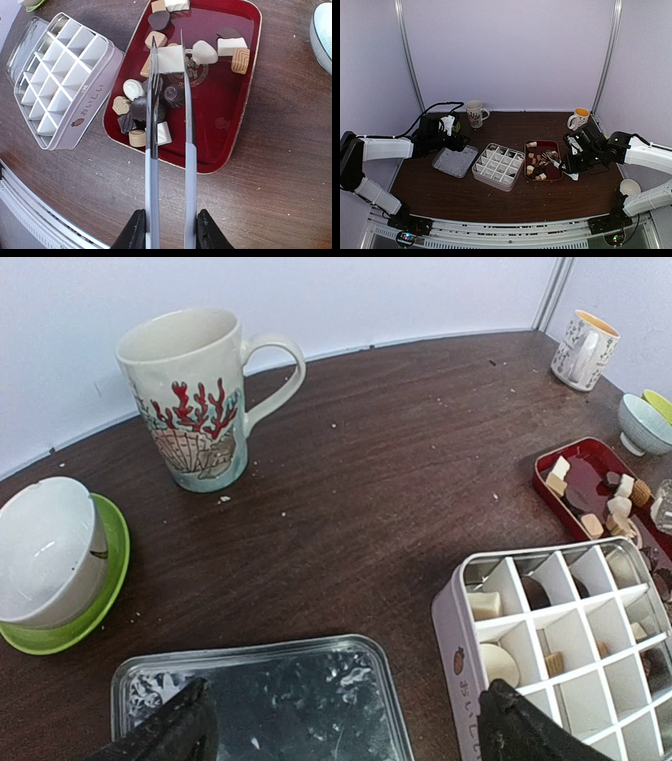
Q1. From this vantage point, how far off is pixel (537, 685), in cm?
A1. 17.2 cm

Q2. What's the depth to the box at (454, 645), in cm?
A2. 21.0 cm

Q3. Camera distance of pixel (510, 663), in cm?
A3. 20.0 cm

